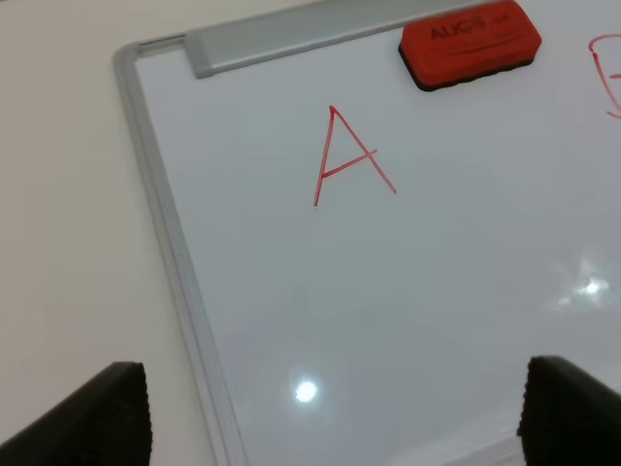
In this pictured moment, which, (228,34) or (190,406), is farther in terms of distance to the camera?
(228,34)

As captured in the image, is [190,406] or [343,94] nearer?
[190,406]

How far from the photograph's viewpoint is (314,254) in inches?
15.84

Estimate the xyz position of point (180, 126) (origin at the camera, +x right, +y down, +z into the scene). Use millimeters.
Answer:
(-96, -78, 443)

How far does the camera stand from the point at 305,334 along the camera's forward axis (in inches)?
14.88

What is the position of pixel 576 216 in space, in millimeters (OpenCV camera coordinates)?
(191, -10, 425)

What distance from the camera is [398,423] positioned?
357 millimetres

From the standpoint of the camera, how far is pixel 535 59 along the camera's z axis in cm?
48.6

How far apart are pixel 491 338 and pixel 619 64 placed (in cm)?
26.8

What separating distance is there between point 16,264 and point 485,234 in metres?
0.316

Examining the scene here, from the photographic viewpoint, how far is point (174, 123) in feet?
1.456

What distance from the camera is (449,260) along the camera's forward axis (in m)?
0.405

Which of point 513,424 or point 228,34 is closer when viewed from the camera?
point 513,424

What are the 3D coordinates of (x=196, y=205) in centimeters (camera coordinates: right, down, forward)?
(-7.9, -1.8, 41.5)

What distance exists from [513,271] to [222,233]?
0.658 feet

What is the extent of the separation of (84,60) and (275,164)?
176mm

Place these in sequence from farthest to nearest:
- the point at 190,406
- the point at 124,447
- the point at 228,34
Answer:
the point at 228,34 → the point at 190,406 → the point at 124,447

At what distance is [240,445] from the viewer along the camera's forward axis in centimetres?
34.7

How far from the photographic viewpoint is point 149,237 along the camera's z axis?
1.320 ft

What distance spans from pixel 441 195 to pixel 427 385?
0.137 m

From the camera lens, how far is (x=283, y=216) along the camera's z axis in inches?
16.32

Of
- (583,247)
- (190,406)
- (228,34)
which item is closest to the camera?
(190,406)

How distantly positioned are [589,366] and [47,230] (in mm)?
366
